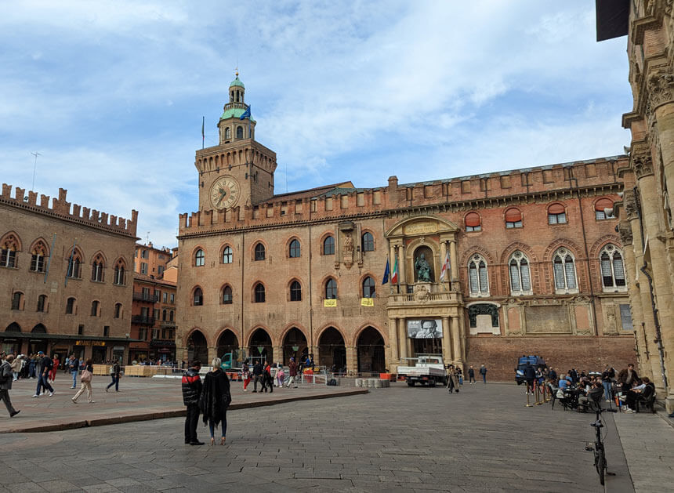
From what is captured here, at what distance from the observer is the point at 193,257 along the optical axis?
43.5 m

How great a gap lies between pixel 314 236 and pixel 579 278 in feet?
60.8

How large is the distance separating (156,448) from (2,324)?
32.6 meters

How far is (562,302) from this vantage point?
104 ft

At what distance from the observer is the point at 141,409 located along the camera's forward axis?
12805 millimetres

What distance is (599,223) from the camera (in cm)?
3170

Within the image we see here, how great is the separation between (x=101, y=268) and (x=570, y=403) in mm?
37616

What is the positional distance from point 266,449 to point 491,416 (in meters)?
7.68

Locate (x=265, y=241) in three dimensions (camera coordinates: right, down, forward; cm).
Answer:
(-574, -44, 4078)

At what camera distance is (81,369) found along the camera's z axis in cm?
3278

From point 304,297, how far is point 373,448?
30159mm

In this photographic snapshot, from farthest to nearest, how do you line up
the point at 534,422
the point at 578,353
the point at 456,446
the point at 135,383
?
the point at 578,353
the point at 135,383
the point at 534,422
the point at 456,446

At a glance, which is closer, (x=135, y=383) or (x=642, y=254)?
(x=642, y=254)

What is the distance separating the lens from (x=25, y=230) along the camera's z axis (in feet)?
119

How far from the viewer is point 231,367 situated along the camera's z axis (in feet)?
119

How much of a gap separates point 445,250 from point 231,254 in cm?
1768

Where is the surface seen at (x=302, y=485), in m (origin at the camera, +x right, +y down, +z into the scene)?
(-0.40, 2.79, 5.94)

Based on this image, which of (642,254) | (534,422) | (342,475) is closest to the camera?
(342,475)

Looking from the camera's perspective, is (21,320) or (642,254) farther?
(21,320)

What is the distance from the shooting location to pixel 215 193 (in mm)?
46875

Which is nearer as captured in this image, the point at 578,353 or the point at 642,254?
the point at 642,254

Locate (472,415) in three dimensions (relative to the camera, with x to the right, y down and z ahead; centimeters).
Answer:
(366, 456, 1373)

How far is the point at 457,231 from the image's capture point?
34969 mm
